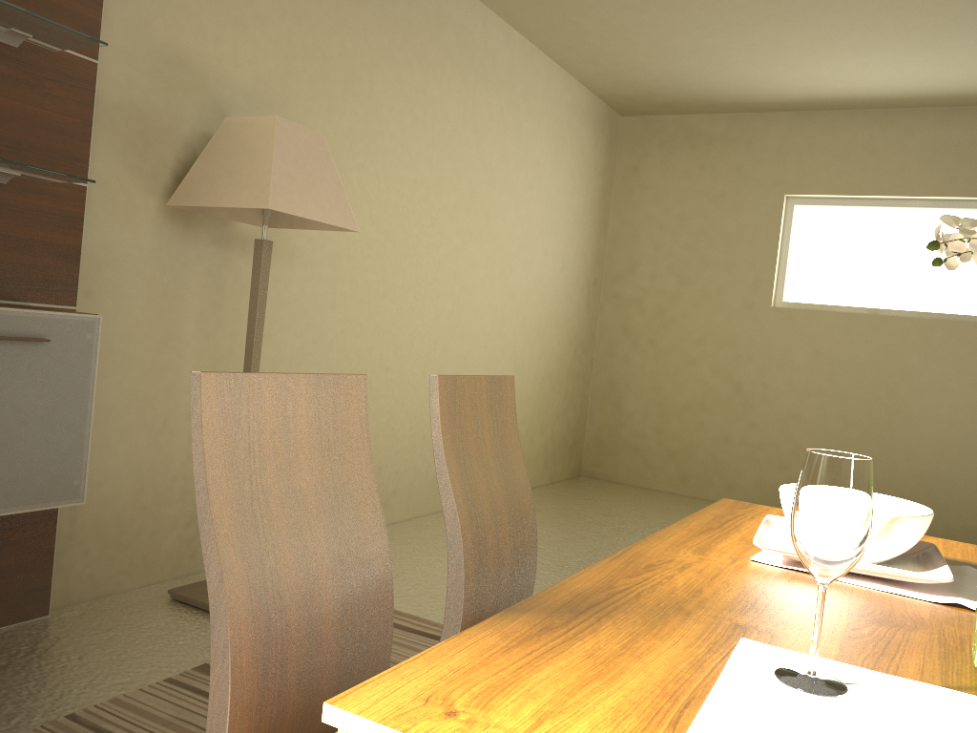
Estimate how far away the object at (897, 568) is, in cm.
138.8
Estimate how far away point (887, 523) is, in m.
1.337
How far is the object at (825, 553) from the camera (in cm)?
84.3
